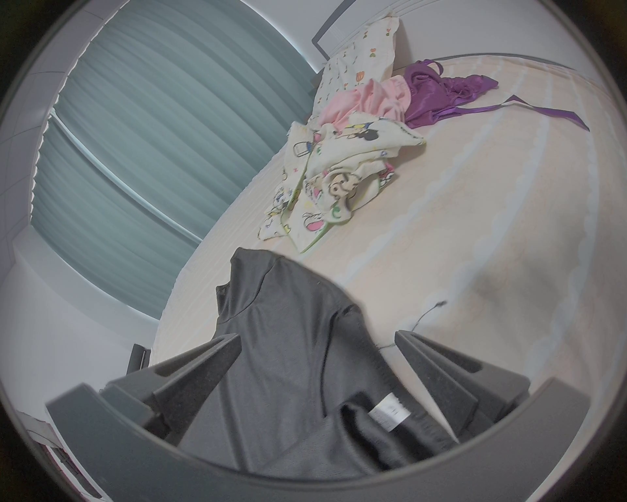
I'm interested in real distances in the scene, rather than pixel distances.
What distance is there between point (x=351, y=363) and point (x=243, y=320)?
About 0.174m
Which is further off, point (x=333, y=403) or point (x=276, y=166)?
Point (x=276, y=166)
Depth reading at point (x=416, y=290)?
About 0.116m
